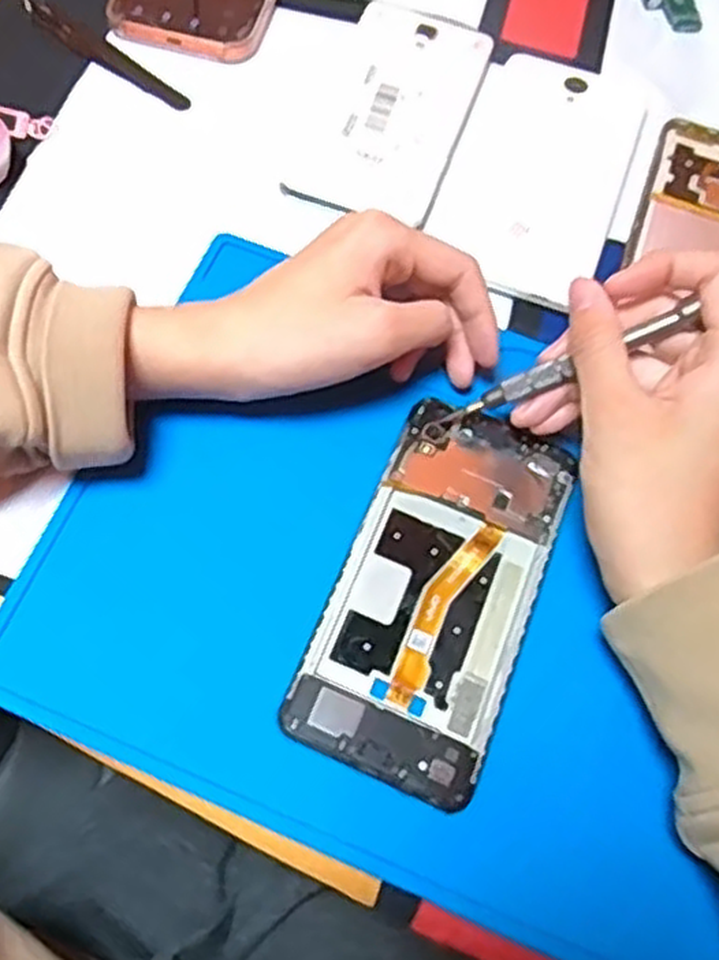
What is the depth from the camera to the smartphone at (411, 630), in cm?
32.4
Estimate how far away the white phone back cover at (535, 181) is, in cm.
42.1
